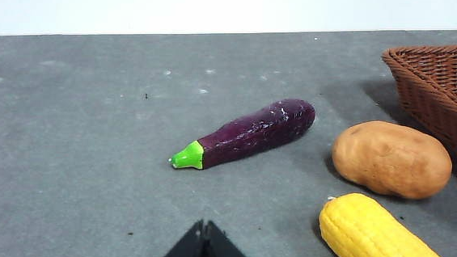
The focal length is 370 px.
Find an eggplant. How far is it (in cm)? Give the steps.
Location: (251, 132)
Endpoints: (235, 120), (250, 155)
Size in the image = sqrt((250 - 235)**2 + (155 - 120)**2) = 38 px
True size ~ 3.9 cm
Depth = focal length * true size / size in the image = 370 * 3.9 / 38 = 38.0 cm
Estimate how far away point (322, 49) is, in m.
0.65
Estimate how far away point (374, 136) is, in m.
0.31
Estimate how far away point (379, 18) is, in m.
0.74
